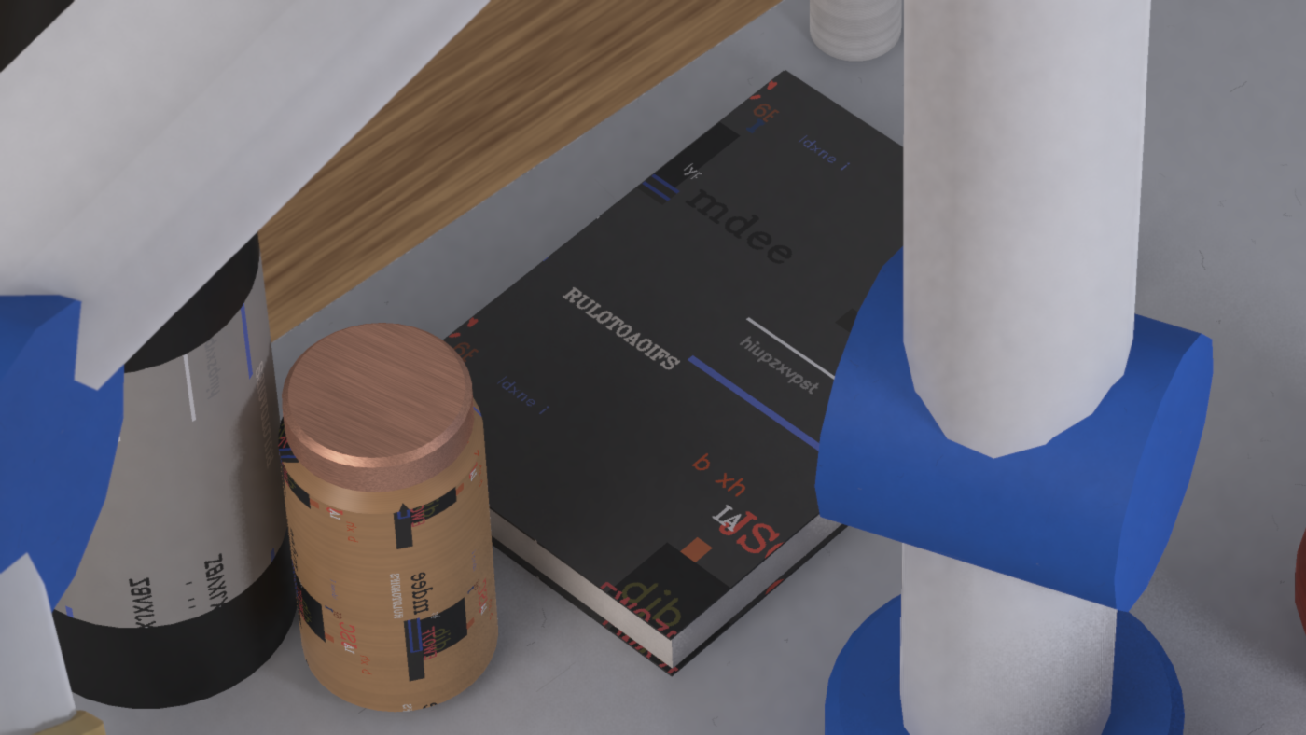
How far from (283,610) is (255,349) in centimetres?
11.9

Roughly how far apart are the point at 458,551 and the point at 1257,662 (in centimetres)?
24.9

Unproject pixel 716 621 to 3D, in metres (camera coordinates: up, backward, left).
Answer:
(-0.078, -1.670, -0.020)

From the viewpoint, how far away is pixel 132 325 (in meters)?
1.136

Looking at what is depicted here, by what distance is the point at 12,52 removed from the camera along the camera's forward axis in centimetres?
147.3

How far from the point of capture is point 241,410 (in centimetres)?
158.5

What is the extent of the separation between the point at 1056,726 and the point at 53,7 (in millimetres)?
358

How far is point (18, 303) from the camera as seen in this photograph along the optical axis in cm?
111.4

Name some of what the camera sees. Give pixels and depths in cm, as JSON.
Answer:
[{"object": "book", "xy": [687, 372], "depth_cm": 171.8}]

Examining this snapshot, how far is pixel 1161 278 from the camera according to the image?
176.4 cm

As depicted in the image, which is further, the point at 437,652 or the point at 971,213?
the point at 437,652

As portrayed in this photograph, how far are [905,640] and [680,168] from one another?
0.255m

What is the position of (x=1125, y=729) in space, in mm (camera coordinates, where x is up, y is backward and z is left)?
(-106, -1602, -138)

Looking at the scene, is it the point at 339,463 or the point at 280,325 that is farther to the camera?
the point at 280,325

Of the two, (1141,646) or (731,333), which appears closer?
(1141,646)

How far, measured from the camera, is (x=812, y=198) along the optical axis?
1765 mm

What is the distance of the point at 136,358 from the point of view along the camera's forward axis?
1540 millimetres

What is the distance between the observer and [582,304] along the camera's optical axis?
173.8 cm
